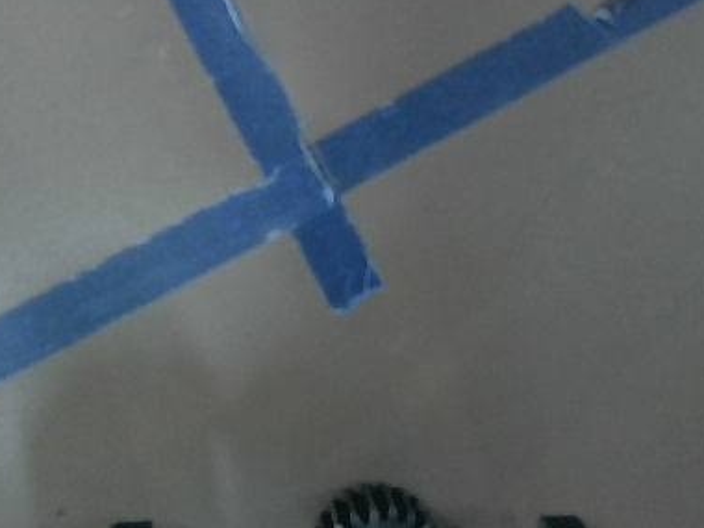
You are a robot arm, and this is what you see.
> Let me know whether the point at (599, 97) is farther from the camera than 40 centimetres. Reply YES or NO.
NO
> Let me know whether the point at (28, 514) is farther from the camera than 30 centimetres. Reply YES or NO.
NO
> Let me know whether the point at (215, 441) is farther from the camera than 7 centimetres. Reply YES or NO.
YES
> Let me know whether the point at (551, 41) is farther from the camera than 7.3 centimetres. Reply YES or NO.
YES
> Let me know whether the point at (584, 449) is farther from the camera than 20 centimetres. Reply YES or NO.
NO
> Let me know whether the point at (232, 401) is farther from the camera than 7.6 centimetres. Reply YES or NO.
YES
> What's the camera depth reading for the point at (113, 334) in centimetres? Tell me briefly.
14.3 centimetres.
